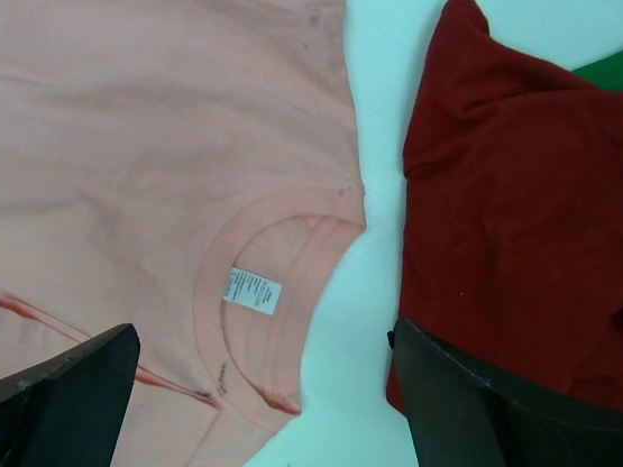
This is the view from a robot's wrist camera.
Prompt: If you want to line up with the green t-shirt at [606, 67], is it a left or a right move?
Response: right

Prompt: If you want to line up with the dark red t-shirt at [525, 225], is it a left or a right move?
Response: right

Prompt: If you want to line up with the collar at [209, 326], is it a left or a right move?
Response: left

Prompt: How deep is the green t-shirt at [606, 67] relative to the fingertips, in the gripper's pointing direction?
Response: approximately 0.216 metres

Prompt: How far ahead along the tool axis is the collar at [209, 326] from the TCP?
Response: approximately 0.094 metres

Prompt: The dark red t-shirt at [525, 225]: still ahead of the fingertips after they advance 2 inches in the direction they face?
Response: yes

